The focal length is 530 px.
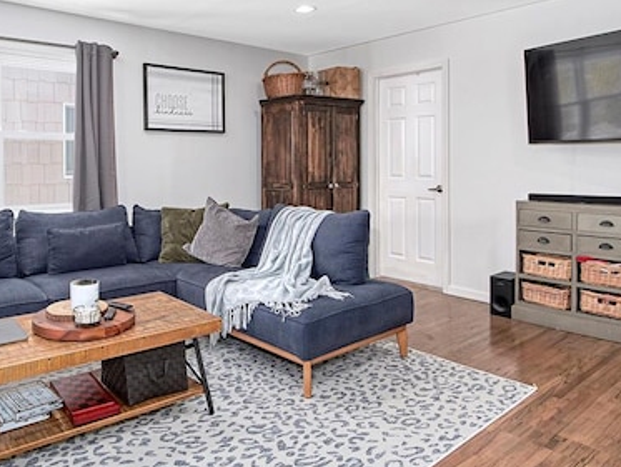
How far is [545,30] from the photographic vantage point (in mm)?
4319

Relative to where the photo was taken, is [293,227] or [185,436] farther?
[293,227]

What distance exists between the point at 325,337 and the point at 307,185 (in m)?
2.55

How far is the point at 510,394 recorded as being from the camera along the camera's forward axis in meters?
3.00

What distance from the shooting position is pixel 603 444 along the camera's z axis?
2545 mm

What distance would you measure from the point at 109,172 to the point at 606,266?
371 centimetres

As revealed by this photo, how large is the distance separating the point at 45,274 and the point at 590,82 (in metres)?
4.00

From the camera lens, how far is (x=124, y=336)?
2.23m

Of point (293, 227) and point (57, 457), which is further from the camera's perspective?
point (293, 227)

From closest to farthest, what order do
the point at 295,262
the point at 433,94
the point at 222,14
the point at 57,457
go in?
the point at 57,457 < the point at 295,262 < the point at 222,14 < the point at 433,94

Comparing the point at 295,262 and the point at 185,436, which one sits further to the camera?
the point at 295,262

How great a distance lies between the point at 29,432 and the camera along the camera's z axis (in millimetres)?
2077

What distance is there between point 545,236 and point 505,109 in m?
1.11

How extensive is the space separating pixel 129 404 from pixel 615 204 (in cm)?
350

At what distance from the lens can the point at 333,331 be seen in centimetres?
294

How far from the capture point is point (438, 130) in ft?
16.8

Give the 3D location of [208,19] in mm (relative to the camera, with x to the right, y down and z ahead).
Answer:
(-876, -1846, 4399)

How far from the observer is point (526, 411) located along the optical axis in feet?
9.27

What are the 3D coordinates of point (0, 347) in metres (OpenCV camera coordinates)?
(-1.24, 0.46, 2.03)

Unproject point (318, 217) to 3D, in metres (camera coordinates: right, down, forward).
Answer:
(0.04, -0.11, 3.61)

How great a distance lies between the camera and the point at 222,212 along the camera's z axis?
4.03 m

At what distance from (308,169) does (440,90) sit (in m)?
1.40

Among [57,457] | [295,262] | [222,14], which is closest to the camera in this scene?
[57,457]
